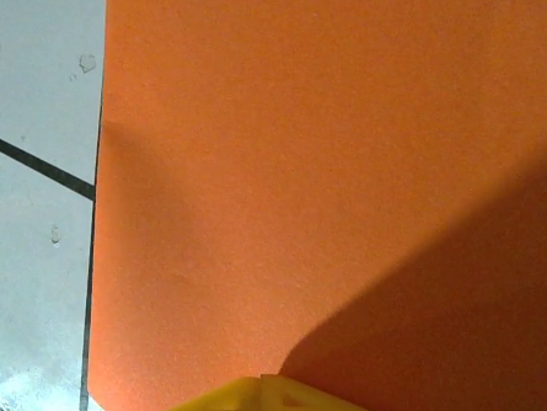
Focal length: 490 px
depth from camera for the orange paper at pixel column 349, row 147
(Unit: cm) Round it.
The orange paper at pixel column 349, row 147 sits about 8 centimeters away.
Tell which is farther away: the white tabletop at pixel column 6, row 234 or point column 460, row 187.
The white tabletop at pixel column 6, row 234 is further.
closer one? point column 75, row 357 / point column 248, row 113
Point column 248, row 113.
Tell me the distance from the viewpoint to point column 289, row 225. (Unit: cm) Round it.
It's 8 centimeters away.
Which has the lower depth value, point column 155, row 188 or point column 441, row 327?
Point column 441, row 327 is in front.
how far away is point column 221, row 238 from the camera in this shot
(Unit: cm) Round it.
Around 9 centimeters.
